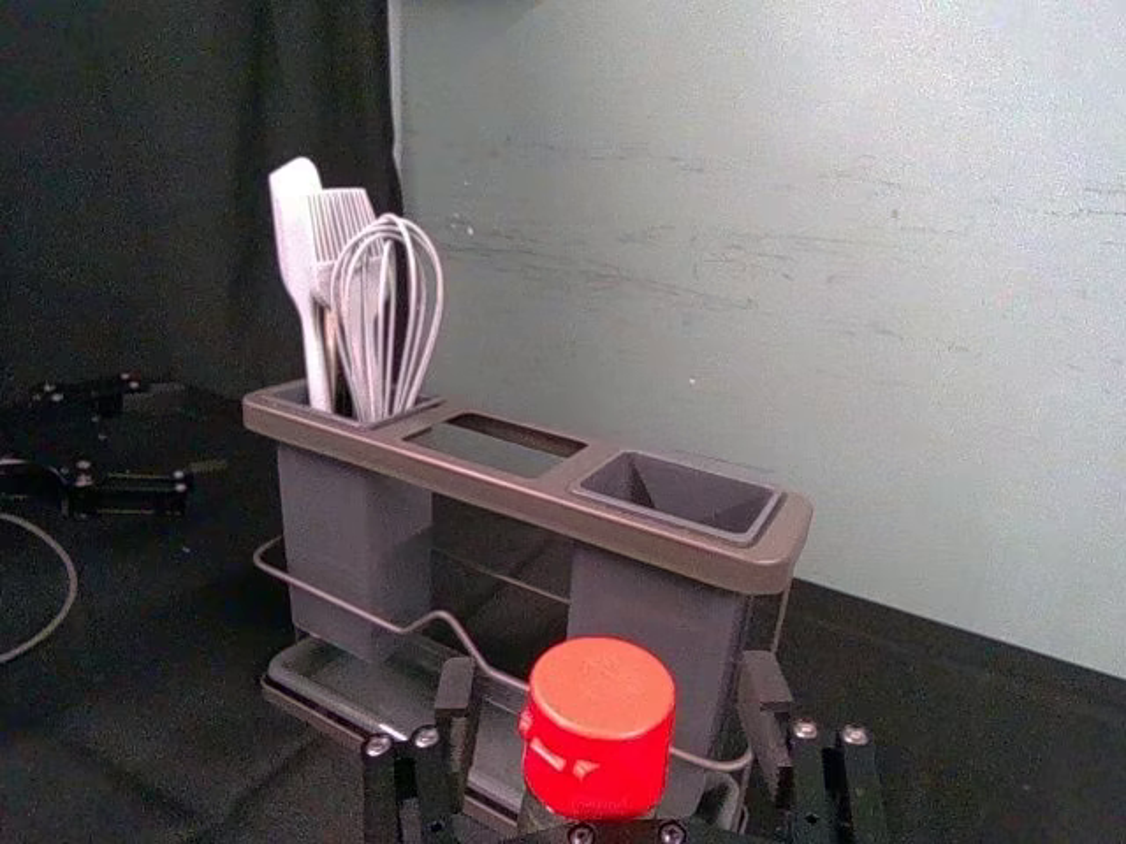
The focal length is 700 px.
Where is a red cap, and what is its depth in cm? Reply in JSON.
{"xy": [595, 720], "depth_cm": 12.6}
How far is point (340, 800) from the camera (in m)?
0.30
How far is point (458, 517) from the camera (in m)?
0.55
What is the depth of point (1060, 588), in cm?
69.8
